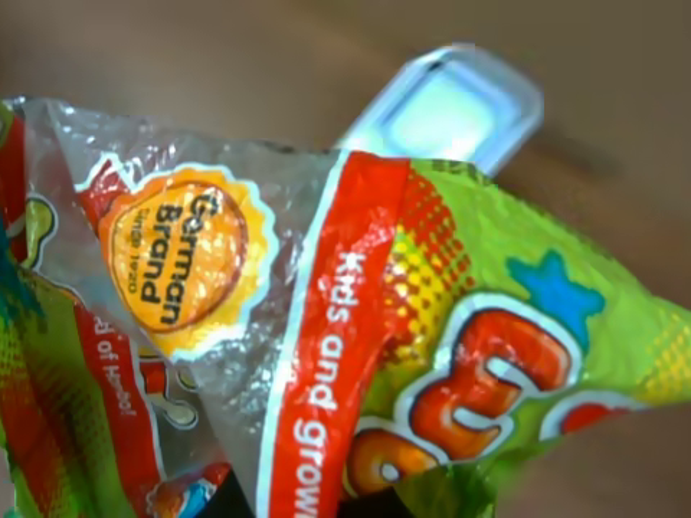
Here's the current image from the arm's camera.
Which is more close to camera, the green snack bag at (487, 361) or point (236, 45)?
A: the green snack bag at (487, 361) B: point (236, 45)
A
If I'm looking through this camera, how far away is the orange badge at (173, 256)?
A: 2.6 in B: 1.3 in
A
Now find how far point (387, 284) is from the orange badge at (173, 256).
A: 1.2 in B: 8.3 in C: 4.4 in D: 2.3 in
A
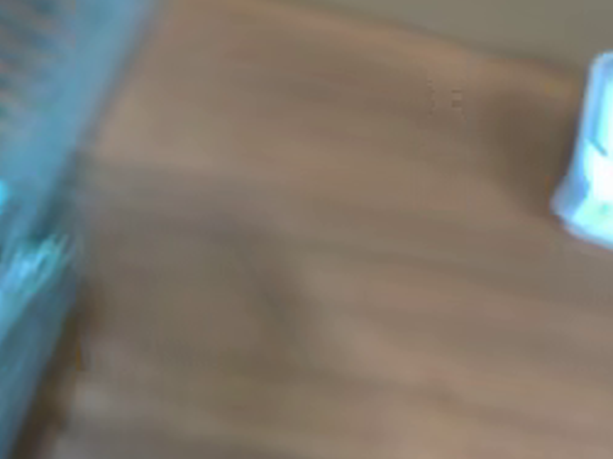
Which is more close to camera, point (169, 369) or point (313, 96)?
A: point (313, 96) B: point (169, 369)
B
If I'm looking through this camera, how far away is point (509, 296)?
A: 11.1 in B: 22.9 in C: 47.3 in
B
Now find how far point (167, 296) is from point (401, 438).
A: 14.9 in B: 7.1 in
B
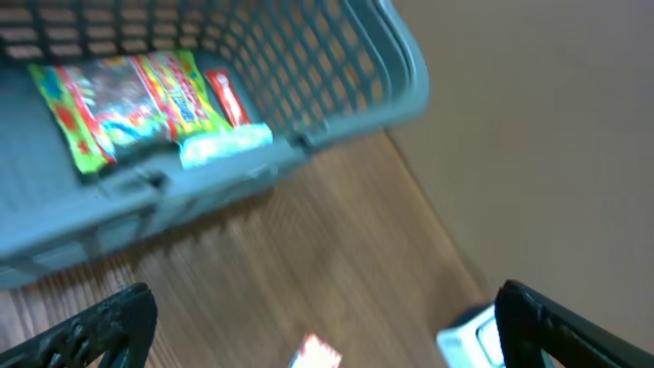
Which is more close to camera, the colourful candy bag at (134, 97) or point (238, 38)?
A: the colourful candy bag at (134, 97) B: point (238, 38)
A
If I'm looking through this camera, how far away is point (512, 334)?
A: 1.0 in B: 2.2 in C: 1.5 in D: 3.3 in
D
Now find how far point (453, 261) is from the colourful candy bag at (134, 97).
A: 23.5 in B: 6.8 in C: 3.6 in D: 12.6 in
A
